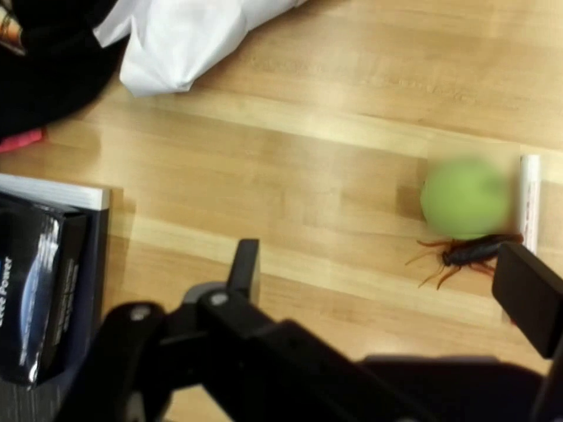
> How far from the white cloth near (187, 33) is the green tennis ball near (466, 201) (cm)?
Around 26.4cm.
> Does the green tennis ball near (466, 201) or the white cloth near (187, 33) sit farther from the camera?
The white cloth.
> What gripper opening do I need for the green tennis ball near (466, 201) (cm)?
Around 6.2cm.
